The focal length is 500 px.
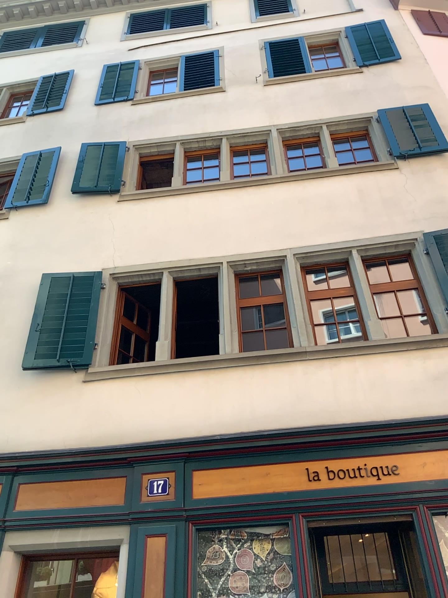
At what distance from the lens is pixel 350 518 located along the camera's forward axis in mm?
4270

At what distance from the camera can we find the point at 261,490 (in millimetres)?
4461

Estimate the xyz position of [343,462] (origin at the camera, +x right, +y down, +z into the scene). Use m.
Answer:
(1.06, 1.48, 4.49)

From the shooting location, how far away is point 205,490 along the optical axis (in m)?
4.54

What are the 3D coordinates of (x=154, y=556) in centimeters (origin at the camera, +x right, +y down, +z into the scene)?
(-61, 222, 429)

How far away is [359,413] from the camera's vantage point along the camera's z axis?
4719 mm

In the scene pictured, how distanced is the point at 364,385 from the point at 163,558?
7.96 feet

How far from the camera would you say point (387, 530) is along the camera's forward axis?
4203mm

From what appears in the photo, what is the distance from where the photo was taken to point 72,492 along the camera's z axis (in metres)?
4.74

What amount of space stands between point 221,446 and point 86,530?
1424mm

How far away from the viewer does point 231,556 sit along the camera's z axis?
4.39m

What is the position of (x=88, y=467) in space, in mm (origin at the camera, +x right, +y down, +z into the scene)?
(-1307, 1625, 4789)

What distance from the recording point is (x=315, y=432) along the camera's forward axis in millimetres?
4648

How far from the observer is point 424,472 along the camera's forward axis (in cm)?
435
